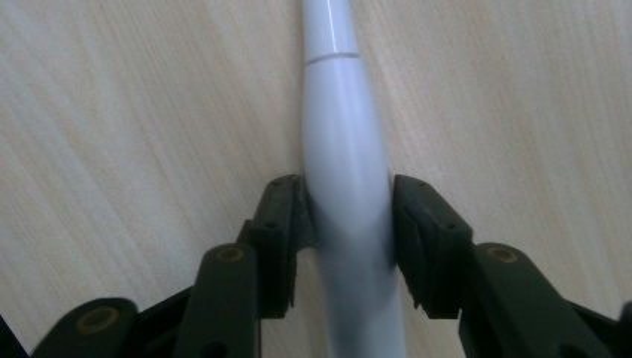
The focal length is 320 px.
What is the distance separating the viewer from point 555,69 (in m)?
0.107

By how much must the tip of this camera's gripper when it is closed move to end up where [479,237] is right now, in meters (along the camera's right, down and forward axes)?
(0.050, 0.012, 0.003)

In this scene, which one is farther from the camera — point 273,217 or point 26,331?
point 26,331

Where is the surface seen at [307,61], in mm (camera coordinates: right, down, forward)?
(-2, -32, 88)

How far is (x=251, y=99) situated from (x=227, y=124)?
1.1cm

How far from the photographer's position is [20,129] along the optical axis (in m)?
0.098

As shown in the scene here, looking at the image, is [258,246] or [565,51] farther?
[565,51]

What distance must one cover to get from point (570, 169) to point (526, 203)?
19 mm

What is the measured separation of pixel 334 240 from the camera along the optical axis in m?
0.087

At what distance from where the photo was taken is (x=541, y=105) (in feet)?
0.358

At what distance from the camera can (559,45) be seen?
0.106 meters

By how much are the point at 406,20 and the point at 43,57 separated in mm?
110

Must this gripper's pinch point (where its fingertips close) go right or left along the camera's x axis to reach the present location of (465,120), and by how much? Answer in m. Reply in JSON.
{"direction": "right", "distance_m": 0.042}

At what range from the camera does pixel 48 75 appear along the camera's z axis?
0.096 meters

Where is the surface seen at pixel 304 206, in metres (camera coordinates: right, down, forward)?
(-0.003, 0.007, 0.091)

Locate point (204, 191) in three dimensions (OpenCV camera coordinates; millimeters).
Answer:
(-36, 4, 105)

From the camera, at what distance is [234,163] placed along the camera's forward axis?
10.4 centimetres

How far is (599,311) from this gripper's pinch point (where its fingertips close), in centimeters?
11.1

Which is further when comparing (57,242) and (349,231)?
(57,242)

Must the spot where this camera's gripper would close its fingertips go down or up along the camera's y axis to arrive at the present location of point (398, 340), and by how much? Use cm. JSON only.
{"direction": "down", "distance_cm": 3.8}

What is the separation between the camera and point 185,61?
0.098m

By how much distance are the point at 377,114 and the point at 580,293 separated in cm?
10.8

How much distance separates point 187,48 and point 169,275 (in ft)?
0.245

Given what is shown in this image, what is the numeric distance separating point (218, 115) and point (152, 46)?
0.091 ft

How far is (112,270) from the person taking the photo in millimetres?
109
